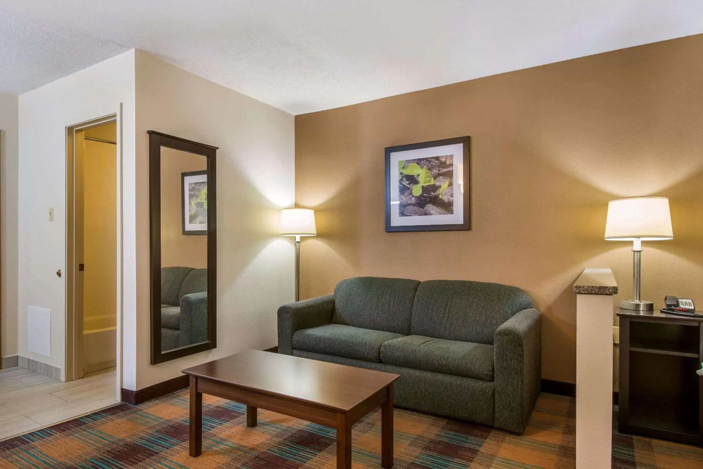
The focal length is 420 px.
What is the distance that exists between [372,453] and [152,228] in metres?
2.12

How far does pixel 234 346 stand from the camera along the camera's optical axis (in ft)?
12.3

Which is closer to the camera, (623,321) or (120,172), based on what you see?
(623,321)

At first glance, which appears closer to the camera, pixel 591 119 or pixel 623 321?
pixel 623 321

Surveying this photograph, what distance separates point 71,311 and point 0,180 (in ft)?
4.85

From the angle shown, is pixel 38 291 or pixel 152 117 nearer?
pixel 152 117

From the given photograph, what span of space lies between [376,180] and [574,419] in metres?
2.44

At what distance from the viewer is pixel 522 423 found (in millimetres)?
2436

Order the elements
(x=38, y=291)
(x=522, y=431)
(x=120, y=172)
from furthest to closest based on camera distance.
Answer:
(x=38, y=291), (x=120, y=172), (x=522, y=431)

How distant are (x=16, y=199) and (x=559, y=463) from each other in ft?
15.7

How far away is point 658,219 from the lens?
2486mm

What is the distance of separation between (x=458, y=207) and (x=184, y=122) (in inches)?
91.4

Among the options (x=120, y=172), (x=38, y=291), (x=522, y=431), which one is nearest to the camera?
(x=522, y=431)

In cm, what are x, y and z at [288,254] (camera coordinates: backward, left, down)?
(-437, 66, 21)

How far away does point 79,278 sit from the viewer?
3.52 meters

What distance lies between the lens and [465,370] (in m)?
2.59

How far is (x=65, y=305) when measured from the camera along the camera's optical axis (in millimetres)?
3441

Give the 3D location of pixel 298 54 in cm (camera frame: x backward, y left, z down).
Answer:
(-303, 38, -130)

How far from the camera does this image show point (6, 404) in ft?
9.64

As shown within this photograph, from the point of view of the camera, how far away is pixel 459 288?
333 centimetres

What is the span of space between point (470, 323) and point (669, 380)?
1.25 m

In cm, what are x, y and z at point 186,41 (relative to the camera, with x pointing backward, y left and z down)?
(-283, 112, -130)

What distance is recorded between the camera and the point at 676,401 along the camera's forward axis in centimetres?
260
